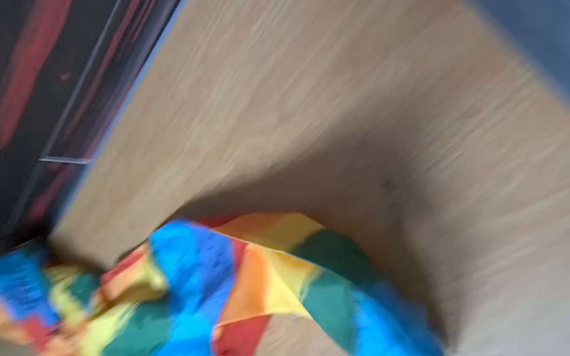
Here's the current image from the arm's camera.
lens-to-hood located at (8, 285) distance: 0.471m
the surface at (365, 166) camera range: 0.255m
depth to the surface at (446, 125): 0.223m
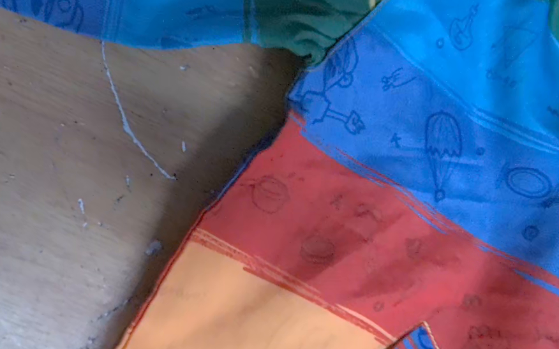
lens-to-surface at (81, 178) distance: 0.158m
the surface at (7, 282) camera range: 0.149m
depth to the surface at (533, 341): 0.226m
